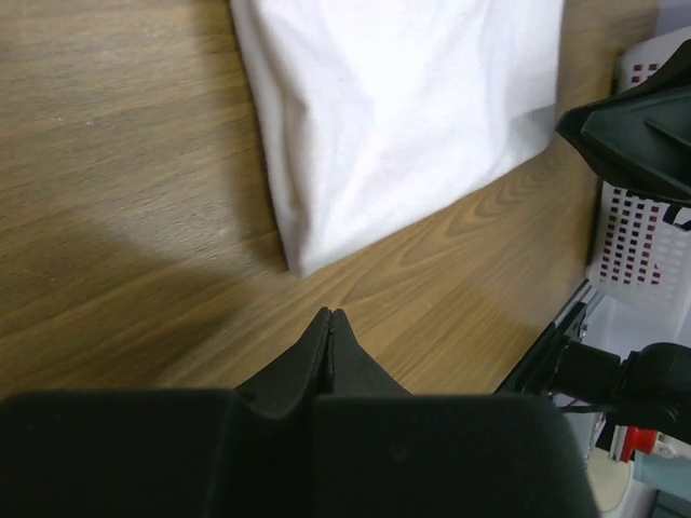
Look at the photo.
Ignoring sideways offset, the white cloth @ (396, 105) is ahead of the fingertips along the gripper's axis by 3.0 inches.
To bring the tool in line with the white cloth, nudge it right.
